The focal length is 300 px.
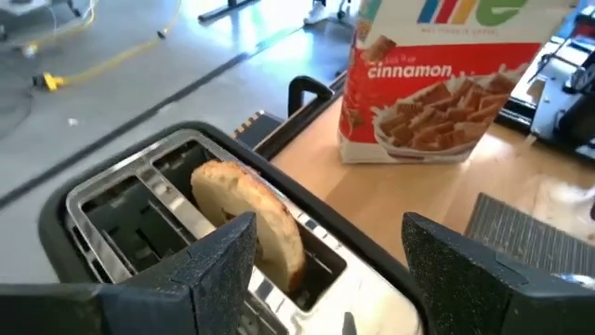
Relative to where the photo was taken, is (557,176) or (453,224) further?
(557,176)

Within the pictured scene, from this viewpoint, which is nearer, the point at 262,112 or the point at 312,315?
the point at 312,315

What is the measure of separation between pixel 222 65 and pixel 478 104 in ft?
6.832

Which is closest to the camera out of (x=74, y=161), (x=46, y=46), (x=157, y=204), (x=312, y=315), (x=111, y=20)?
(x=312, y=315)

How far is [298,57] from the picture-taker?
7.547 feet

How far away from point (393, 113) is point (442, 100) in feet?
0.197

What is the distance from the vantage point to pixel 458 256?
7.3cm

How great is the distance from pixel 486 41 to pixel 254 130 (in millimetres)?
1469

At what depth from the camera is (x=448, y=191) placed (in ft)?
1.386

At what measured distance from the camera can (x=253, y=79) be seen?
2088 mm

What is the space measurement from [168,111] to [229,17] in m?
1.316

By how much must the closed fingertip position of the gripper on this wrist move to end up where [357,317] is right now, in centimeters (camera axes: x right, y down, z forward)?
(1.8, 5.3, 3.6)

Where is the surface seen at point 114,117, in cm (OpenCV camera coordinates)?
(-110.4, -31.5, 177.7)

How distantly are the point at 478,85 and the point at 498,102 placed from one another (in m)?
0.044

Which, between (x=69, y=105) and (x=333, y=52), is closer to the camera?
(x=69, y=105)

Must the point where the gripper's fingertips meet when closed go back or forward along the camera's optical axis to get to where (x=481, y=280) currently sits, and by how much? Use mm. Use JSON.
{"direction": "back", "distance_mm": 44}

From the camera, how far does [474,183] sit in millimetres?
434

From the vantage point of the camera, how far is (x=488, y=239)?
375 millimetres

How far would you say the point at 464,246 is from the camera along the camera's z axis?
7.7cm

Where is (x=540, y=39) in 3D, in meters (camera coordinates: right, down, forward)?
(0.261, -0.142, 0.323)

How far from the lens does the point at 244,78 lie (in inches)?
82.31

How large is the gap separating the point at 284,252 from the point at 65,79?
8.166ft

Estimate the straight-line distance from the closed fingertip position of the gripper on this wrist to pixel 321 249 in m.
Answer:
0.065

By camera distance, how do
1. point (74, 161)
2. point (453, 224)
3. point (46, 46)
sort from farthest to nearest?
point (46, 46)
point (74, 161)
point (453, 224)

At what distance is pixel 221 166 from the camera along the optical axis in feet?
0.614

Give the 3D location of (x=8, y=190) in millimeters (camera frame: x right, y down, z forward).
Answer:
(-1380, 93, 1410)

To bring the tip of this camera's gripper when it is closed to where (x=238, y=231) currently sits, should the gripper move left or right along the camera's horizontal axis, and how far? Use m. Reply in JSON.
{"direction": "left", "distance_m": 0.028}
